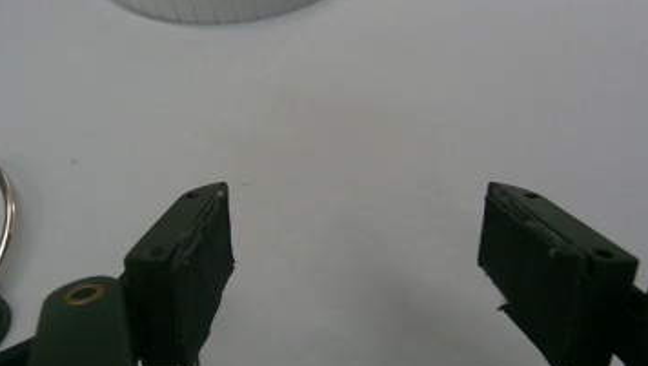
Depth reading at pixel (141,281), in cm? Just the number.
6.4
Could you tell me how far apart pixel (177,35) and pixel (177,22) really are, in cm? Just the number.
1.0
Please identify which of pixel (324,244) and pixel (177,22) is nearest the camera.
pixel (324,244)
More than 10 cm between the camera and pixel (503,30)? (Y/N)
Y
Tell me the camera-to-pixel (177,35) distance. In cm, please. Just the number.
19.7
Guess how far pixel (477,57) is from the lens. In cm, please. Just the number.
18.9
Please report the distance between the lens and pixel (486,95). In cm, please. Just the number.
17.7
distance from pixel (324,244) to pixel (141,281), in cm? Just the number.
8.3
